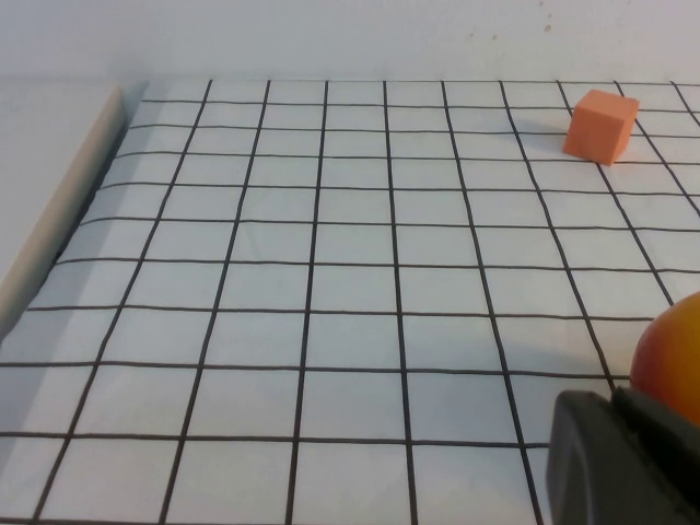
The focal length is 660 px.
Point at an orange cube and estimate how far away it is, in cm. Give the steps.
Position in the image: (601, 125)
Edges: (592, 161), (610, 93)
Size in pixels = √((610 − 592)² + (161 − 93)²) = 70 px
True size ≈ 5.2 cm
Depth = focal length × true size ÷ size in pixels = 660 × 5.2 ÷ 70 = 49.0 cm
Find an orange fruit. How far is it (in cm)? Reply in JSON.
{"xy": [673, 350], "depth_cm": 25.4}
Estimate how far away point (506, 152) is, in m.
0.504
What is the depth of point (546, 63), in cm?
58.6
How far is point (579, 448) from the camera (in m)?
0.097
